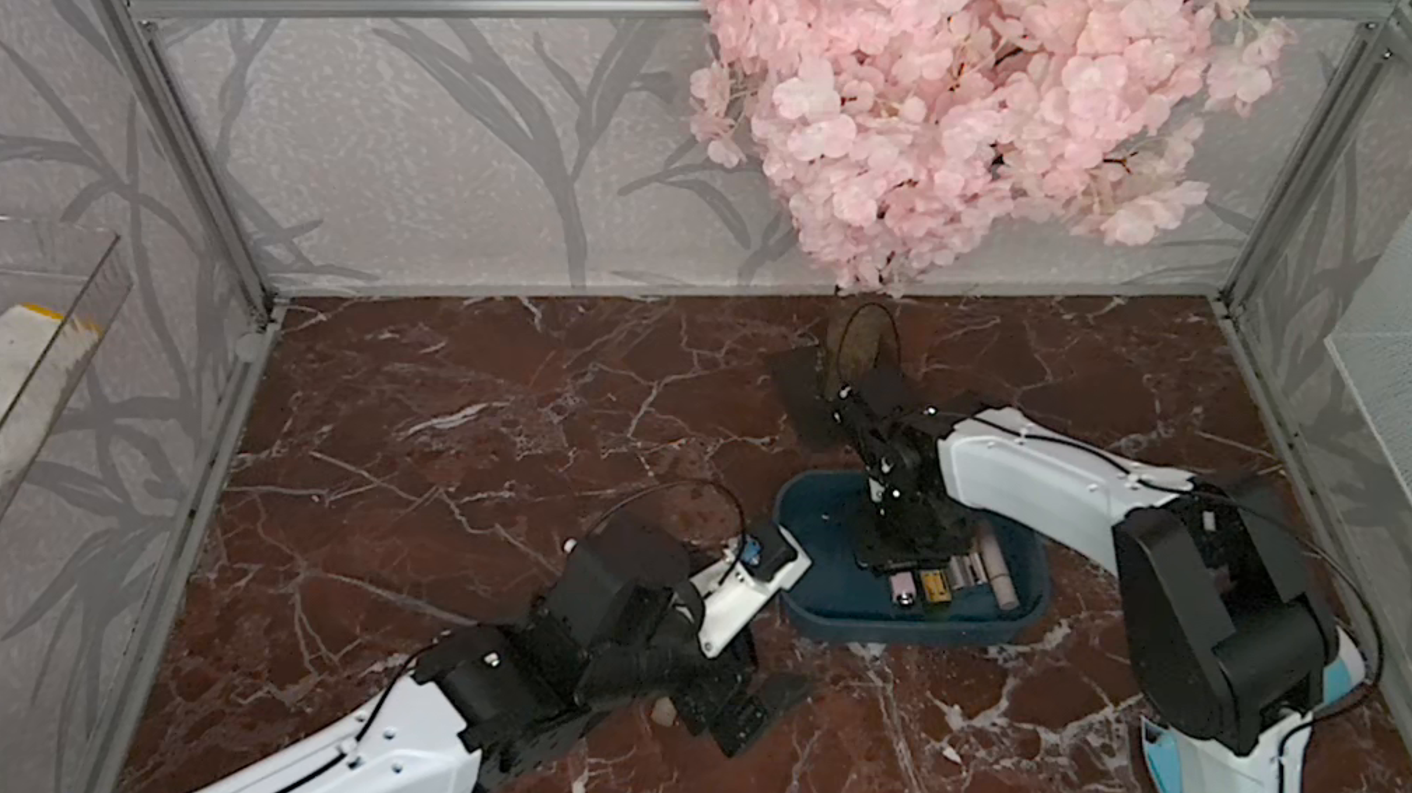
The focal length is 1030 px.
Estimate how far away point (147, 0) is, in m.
0.953
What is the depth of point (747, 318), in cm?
121.4
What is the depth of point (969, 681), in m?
0.924
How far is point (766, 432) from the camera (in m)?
1.104
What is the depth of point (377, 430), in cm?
111.3
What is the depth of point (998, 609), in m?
0.963
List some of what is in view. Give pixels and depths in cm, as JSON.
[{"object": "pink cherry blossom tree", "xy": [964, 2], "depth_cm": 61.8}]
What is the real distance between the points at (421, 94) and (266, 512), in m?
0.457
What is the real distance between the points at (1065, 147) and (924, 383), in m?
0.462
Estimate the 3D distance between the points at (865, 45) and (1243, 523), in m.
0.397
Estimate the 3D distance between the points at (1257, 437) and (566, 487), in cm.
74.2
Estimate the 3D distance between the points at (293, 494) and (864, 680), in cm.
60.2
